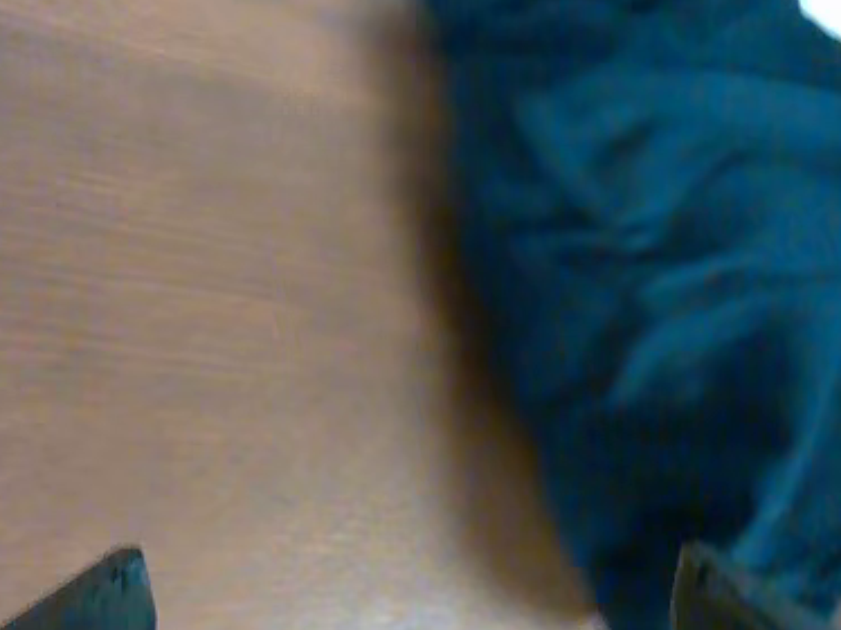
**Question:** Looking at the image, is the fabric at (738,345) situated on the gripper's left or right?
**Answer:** Right

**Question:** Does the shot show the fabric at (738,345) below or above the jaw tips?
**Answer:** Above

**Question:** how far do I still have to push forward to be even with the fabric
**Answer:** 6.1in

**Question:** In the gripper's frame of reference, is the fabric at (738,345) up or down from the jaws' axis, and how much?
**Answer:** 1.8in down

